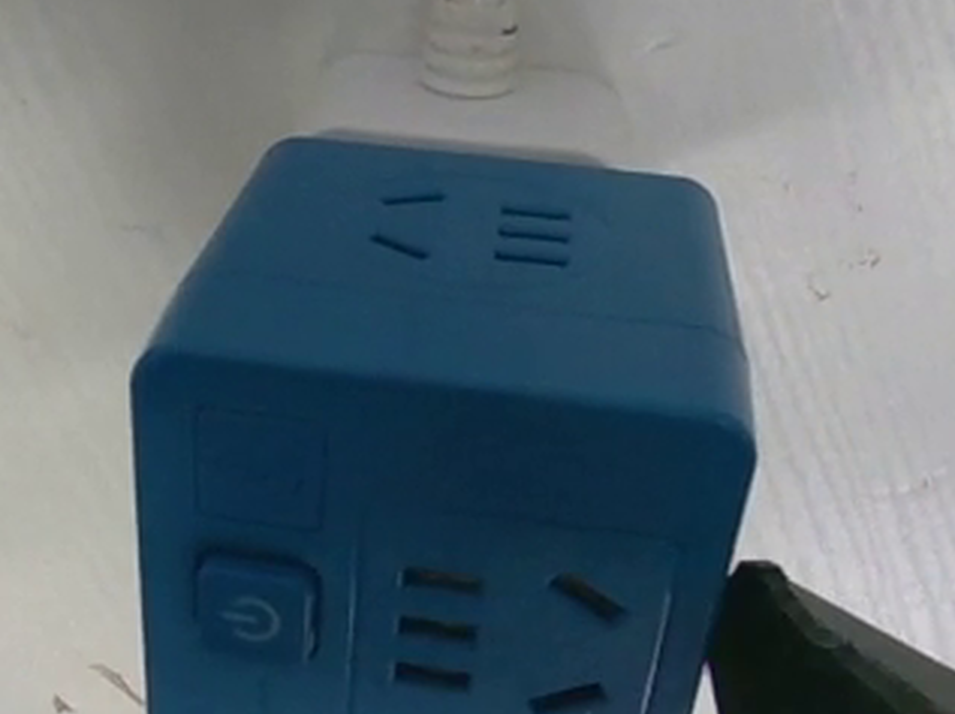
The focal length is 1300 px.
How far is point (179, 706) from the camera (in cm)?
14.4
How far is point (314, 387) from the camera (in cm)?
12.1
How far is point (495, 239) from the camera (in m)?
0.14
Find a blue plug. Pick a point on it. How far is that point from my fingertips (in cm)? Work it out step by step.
Where the fingertips would meet: pixel (327, 593), depth ~ 14.9 cm
Blue plug: pixel (438, 504), depth ~ 12.4 cm
Ahead = object depth - fingertip depth = 12.4 - 14.9 = -2.5 cm
Right of the fingertips ~ 1.1 cm
Down from the fingertips ~ -1.1 cm
Total distance = sqrt(ahead**2 + right**2 + down**2) = sqrt((-2.5)**2 + 1.1**2 + (-1.1)**2) = 2.9 cm
